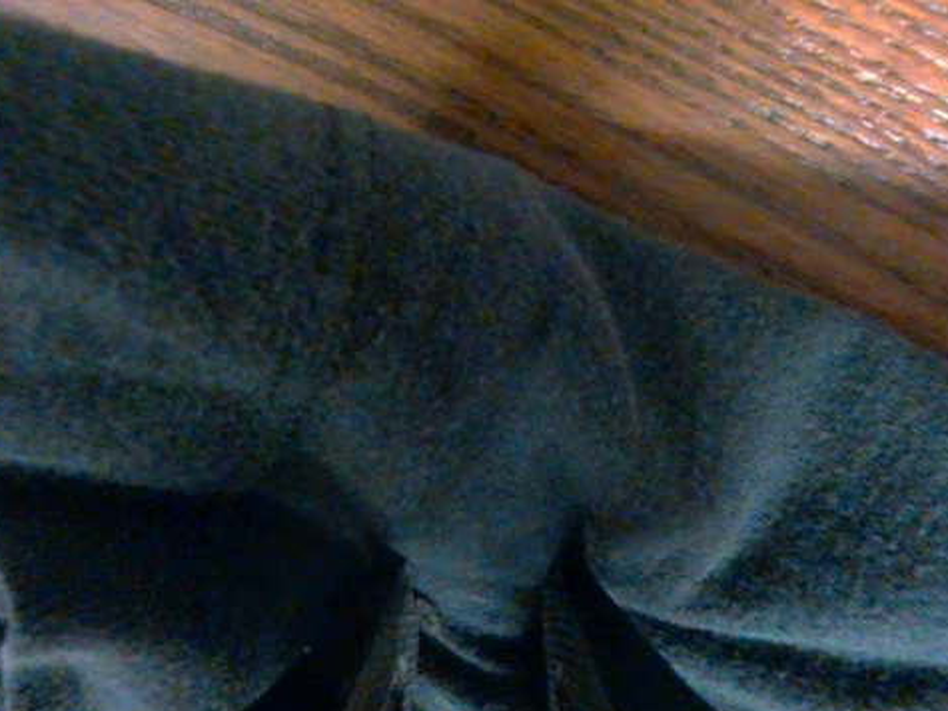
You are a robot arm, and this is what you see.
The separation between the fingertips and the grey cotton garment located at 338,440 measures 3 cm.
